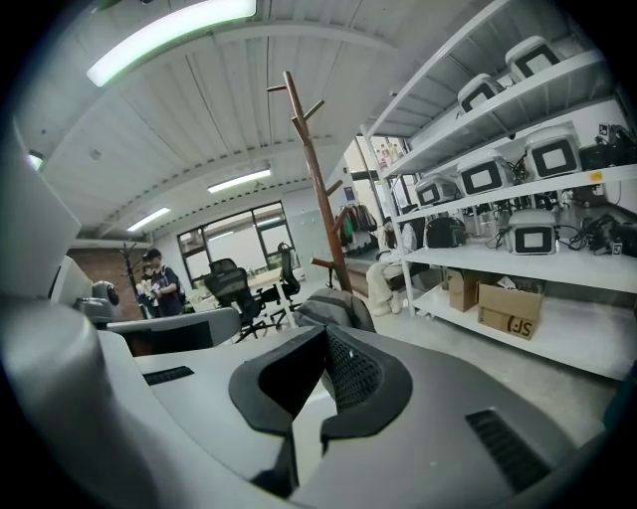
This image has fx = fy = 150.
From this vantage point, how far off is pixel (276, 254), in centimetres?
Roughly 403.2 centimetres
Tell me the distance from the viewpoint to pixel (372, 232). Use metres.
Roughly 4.327 metres
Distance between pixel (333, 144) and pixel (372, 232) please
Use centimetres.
Roughly 269.1 centimetres
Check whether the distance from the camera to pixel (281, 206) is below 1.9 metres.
No
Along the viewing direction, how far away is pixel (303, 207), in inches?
Roughly 158.0 inches
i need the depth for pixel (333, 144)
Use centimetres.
Roughly 233.1 centimetres
